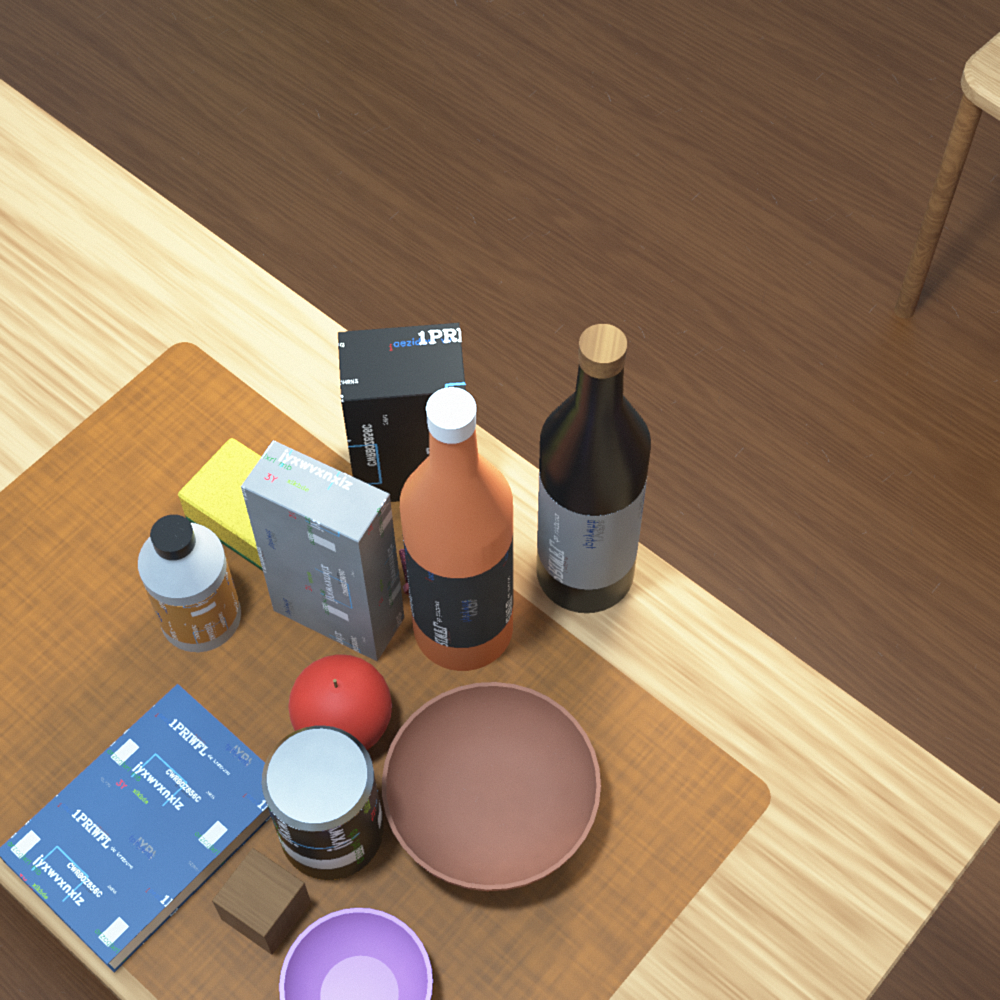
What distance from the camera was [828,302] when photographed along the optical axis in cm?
242.2

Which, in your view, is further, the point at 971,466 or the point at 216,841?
the point at 971,466

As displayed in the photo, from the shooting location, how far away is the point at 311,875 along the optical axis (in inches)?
47.38

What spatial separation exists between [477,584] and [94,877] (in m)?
0.334

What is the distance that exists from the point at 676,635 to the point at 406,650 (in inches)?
8.06

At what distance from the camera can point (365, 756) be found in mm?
1141

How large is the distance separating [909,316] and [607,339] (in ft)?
4.691

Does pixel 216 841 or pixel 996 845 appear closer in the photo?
pixel 216 841

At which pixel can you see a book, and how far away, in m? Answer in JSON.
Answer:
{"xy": [142, 827], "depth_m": 1.207}

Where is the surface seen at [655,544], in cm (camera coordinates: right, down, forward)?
(20.1, 5.8, 222.9)

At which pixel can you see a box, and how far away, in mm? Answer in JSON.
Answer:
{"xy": [394, 396], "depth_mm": 1237}

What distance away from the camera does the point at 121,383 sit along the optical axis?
1.424 metres

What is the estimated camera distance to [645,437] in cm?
116.3

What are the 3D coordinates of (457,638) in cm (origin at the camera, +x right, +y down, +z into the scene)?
(-3.1, 10.0, 124.2)

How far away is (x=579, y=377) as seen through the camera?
1.098 m

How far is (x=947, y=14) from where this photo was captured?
2703 mm

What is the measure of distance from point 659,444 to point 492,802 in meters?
1.131

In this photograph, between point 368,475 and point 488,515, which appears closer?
point 488,515

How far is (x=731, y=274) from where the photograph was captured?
244.8cm
